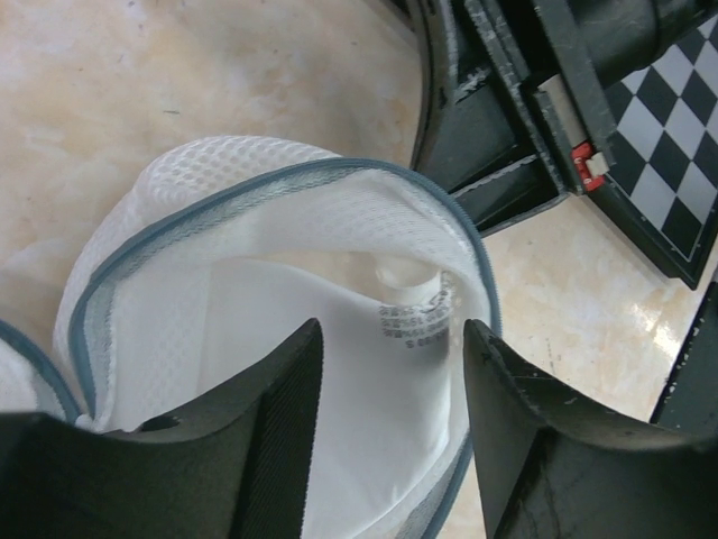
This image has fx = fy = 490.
The direct distance between the surface at x=62, y=130 and the surface at x=304, y=430 works out to 19.7 centimeters.
Comparing the surface at x=304, y=430 with the surface at x=502, y=234, the nearer to the camera is the surface at x=304, y=430.
Seen from the camera, the surface at x=504, y=275 lies at a depth of 30.5 centimeters.
Of the surface at x=62, y=130 and the surface at x=424, y=284, the one with the larger depth is the surface at x=62, y=130.
The surface at x=606, y=185 appears at a camera distance of 31.6 centimeters.
The distance between the lens and the surface at x=643, y=158 is 33.2 centimeters.
